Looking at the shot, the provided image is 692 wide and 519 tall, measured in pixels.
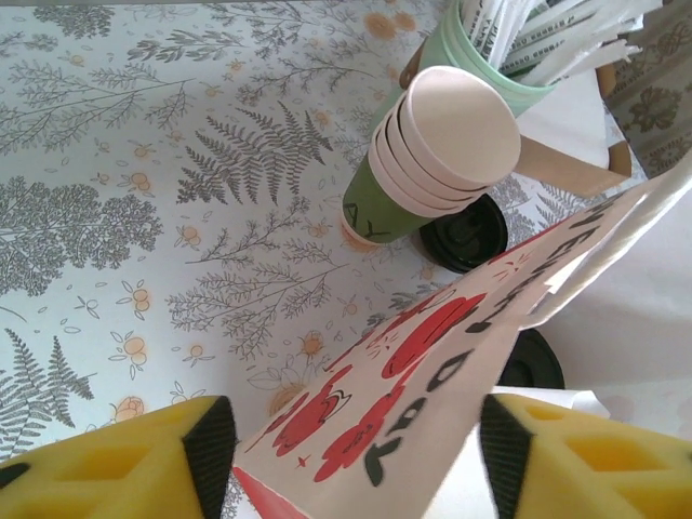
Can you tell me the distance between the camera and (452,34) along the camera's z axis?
1.017 ft

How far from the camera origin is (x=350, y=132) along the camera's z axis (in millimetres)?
433

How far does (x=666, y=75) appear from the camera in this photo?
2.012ft

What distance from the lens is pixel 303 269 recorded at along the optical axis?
1.207 feet

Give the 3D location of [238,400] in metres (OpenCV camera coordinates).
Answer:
(-0.084, 0.106, 0.316)

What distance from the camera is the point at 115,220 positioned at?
12.71 inches

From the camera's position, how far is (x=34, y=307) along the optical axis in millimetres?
286

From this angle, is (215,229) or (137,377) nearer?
(137,377)

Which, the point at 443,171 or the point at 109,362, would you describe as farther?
the point at 109,362

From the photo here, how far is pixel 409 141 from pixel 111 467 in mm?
233

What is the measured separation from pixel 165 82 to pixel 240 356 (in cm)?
25.1

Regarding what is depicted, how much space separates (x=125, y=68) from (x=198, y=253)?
17.9cm

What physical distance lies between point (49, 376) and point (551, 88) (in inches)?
16.30

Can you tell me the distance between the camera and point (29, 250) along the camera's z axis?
11.62 inches

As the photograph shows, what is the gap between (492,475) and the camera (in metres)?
0.088

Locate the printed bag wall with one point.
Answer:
(433,357)

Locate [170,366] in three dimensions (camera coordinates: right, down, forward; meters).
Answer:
(-0.131, 0.077, 0.306)

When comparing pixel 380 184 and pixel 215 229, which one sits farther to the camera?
pixel 215 229
